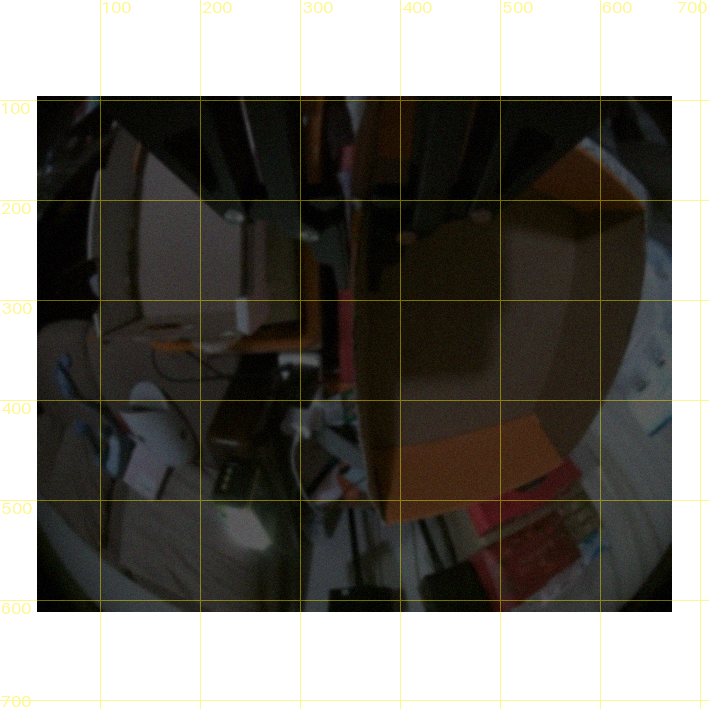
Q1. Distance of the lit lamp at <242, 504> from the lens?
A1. Roughly 9.1 in.

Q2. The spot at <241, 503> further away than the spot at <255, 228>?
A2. Yes.

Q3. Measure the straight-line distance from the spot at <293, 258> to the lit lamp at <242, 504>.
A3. Roughly 11.6 in.

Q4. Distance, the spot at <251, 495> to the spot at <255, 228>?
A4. Roughly 11.9 in.

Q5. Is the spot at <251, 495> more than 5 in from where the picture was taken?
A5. Yes.

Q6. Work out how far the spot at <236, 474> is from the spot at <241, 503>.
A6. Roughly 1.8 in.

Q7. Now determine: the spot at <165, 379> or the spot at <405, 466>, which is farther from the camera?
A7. The spot at <165, 379>.

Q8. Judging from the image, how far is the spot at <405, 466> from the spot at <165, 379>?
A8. Roughly 19.7 in.

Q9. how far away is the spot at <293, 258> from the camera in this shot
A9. Roughly 9.3 in.

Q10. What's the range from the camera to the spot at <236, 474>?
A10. Roughly 10.5 in.

